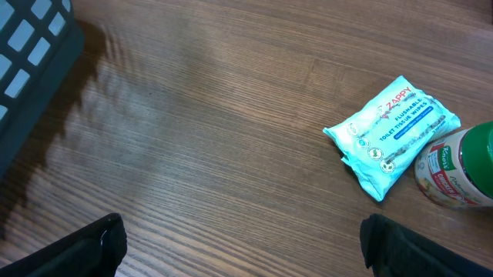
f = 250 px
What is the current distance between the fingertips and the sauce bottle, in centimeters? From the end effector fingertips to the sauce bottle it is 20.6 centimetres.
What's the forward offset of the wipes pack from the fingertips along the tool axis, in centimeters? The approach-axis offset between the TCP and the wipes pack is 14.9 centimetres.
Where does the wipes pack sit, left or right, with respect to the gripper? Compared with the jaws, the wipes pack is off to the right.
